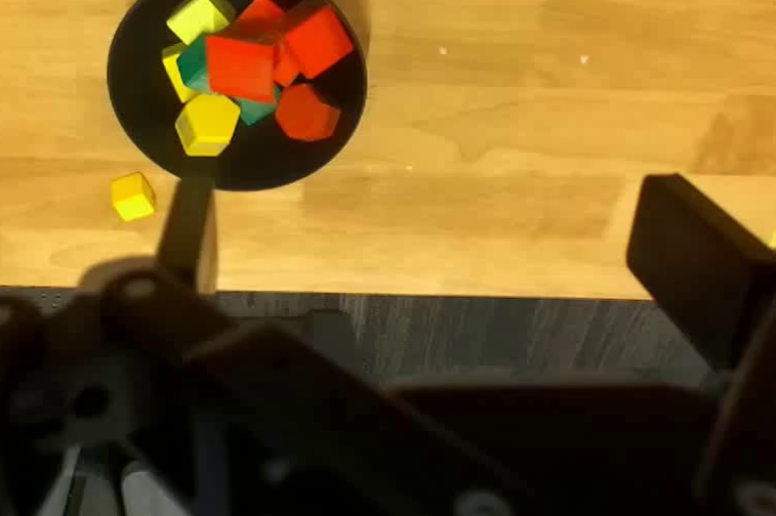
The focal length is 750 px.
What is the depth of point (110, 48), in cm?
50.0
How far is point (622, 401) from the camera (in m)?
0.091
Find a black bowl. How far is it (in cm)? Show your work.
Pixel: (132, 97)
Endpoints: (107, 77), (367, 77)
Apparent size = 367 - 107 = 260 px
Physical size ≈ 17.6 cm
Depth = focal length × physical size / apparent size = 750 × 17.6 / 260 = 50.8 cm
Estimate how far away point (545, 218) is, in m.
0.604
